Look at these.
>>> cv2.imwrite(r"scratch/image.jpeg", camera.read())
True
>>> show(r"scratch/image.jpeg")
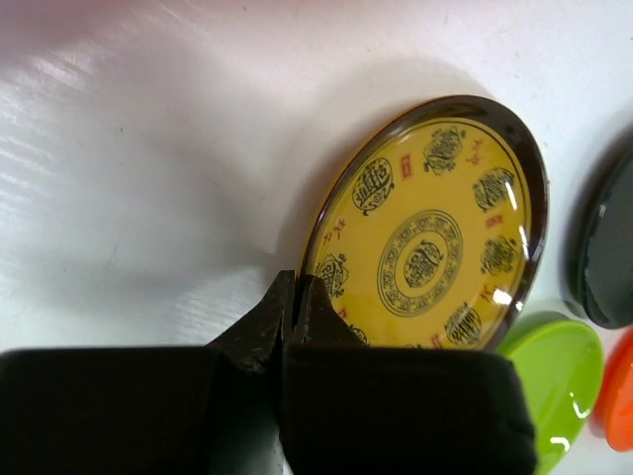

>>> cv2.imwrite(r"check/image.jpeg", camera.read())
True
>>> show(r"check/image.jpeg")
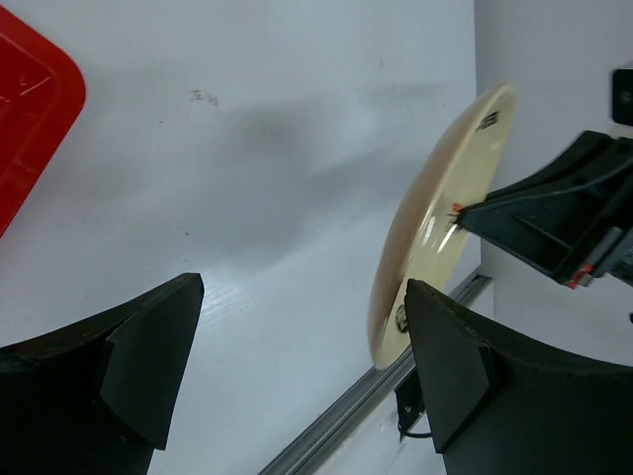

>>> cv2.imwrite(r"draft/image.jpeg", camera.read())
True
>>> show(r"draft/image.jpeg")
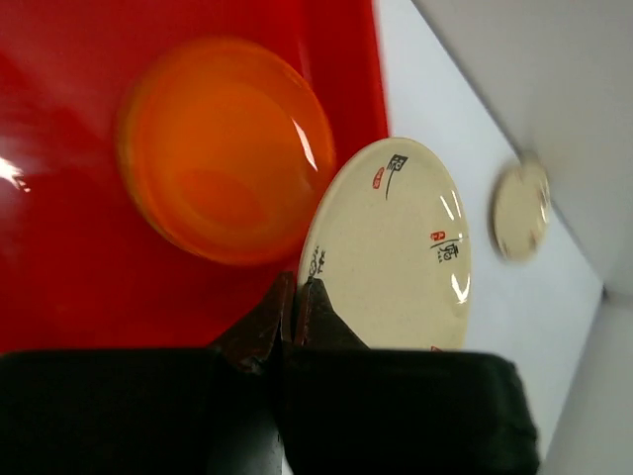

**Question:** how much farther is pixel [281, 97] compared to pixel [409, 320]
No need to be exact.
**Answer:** 9cm

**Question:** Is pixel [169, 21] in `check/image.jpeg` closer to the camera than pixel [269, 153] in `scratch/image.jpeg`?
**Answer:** no

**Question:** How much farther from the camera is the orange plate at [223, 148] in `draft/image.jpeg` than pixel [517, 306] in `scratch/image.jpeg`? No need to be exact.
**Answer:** 6cm

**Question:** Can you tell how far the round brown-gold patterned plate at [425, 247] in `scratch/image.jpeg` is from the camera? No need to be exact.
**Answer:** 19cm

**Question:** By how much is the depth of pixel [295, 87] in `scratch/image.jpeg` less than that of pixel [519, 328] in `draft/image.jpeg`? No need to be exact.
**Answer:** 49cm

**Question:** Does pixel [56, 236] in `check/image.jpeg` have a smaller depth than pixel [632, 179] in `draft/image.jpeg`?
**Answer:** yes

